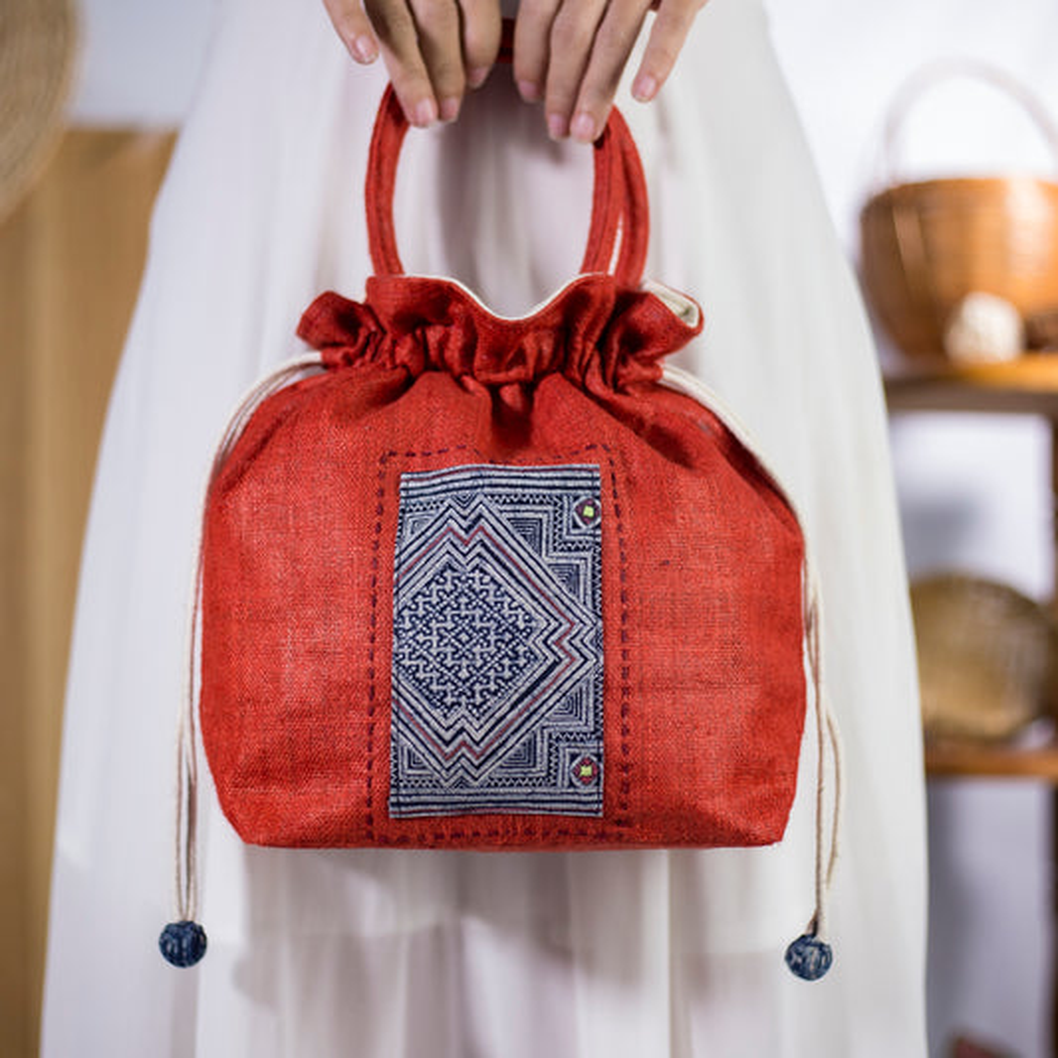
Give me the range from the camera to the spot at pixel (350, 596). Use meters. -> Somewhere near 0.557 m.
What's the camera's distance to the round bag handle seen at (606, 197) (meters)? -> Estimated at 0.615 m.
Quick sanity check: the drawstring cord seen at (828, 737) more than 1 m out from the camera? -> nope
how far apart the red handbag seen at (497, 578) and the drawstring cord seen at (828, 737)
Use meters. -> Straight line: 0.183 m.
